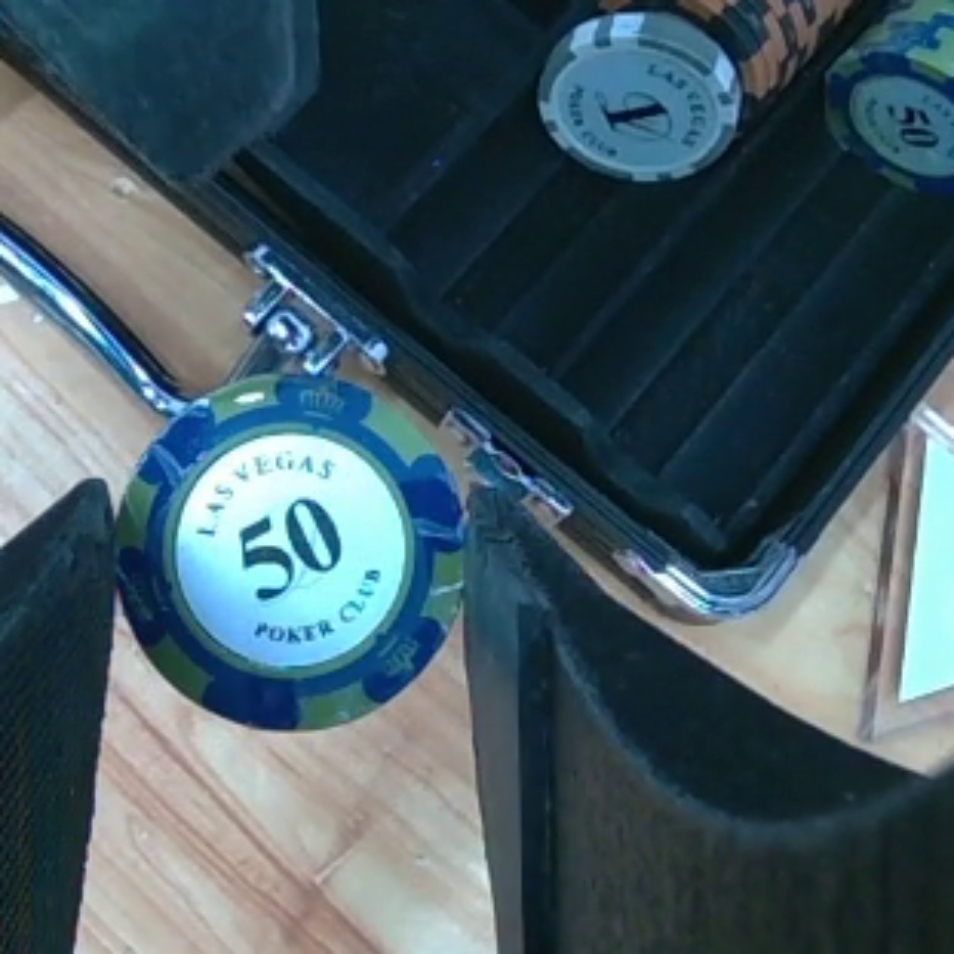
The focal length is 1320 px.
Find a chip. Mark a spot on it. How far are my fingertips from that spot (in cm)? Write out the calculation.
Where the fingertips would meet: at (297, 519), depth: about 14.9 cm
Chip: at (292, 523), depth: about 14.6 cm
Ahead = object depth - fingertip depth = 14.6 - 14.9 = -0.3 cm
Right of the fingertips: about 0.0 cm
Down from the fingertips: about 0.0 cm
Total distance = sqrt(ahead^2 + right^2 + down^2) = sqrt((-0.3)^2 + 0.0^2 + 0.0^2) = 0.3 cm
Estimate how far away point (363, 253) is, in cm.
24.2
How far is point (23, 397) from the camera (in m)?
0.273
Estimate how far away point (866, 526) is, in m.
0.273
